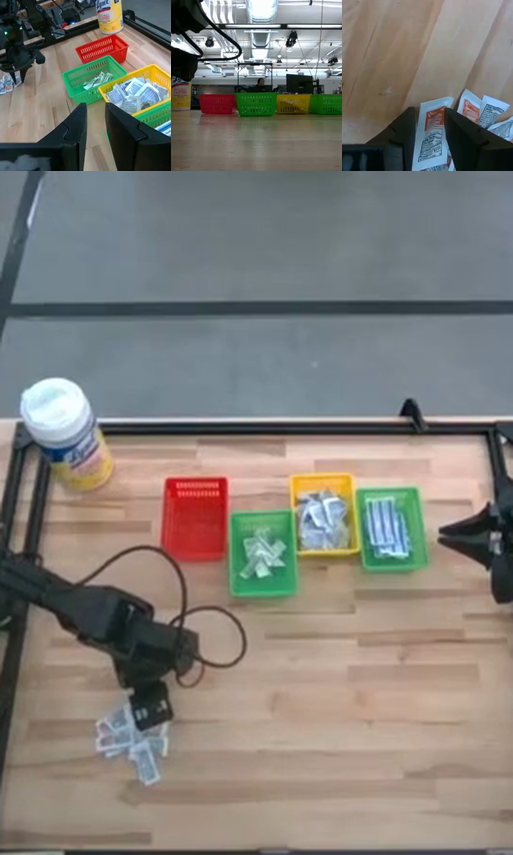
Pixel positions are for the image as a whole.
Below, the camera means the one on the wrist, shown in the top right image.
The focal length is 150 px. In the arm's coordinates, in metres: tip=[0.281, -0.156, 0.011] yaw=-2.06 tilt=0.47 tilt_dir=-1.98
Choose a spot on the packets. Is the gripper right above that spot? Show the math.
Packets: pixel (431, 135)
Where the gripper would land: (427, 111)
Offset right in the image ~ 0.004 m
Offset up in the image ~ -0.022 m
Image right, in the arm's axes = (cos(yaw), sin(yaw)) = (cos(-2.06), sin(-2.06)) = (-0.470, -0.883)
Image up, in the arm's axes = (-sin(yaw), cos(yaw)) = (0.883, -0.470)
Move = offset right * image right + offset up * image up = 0.004 * (-0.470, -0.883) + (-0.022) * (0.883, -0.470) = (-0.021, 0.007) m
Goal = tip + move = (0.281, -0.156) + (-0.021, 0.007) = (0.260, -0.149) m
Distance to move = sqrt((-0.021)**2 + 0.007**2) = 0.022 m
Lined up (within 0.02 m)? 0.022 >= 0.02, so no
